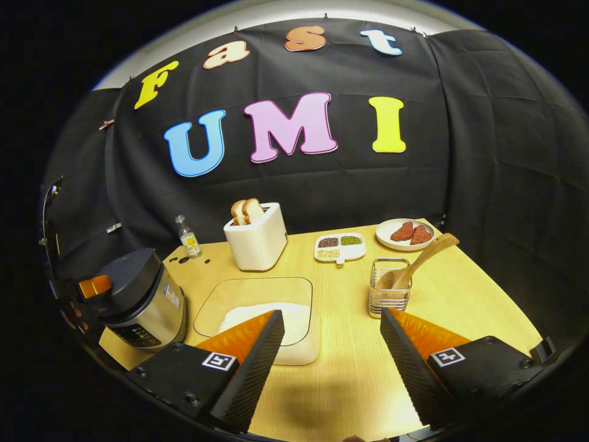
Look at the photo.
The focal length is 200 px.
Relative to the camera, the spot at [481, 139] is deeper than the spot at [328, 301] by 10.3 centimeters.
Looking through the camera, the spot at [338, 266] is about 52.1 centimeters away.
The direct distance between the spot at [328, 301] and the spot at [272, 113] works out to 77.2 centimeters.
